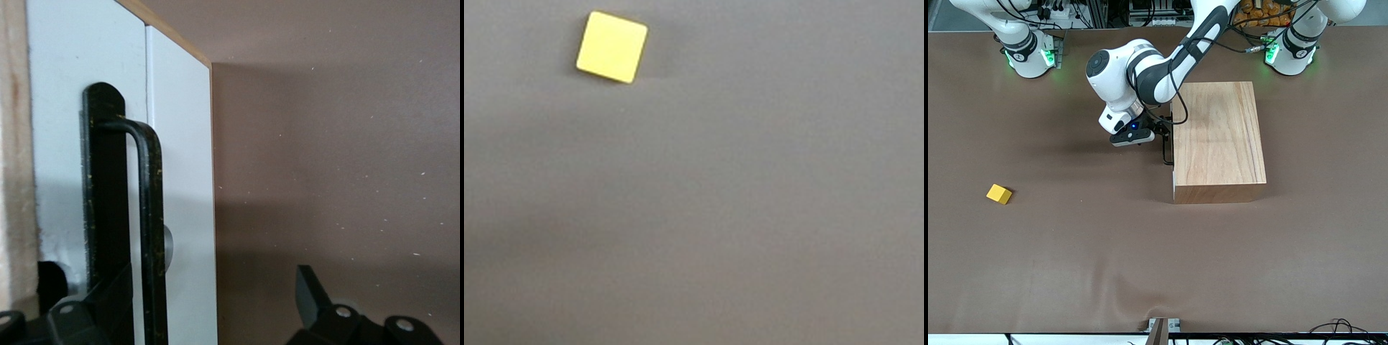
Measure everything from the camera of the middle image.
(1) How wide is the block seen at [610, 47] where the fingers would close on it? Tell me briefly.
Solution: About 2.1 inches across.
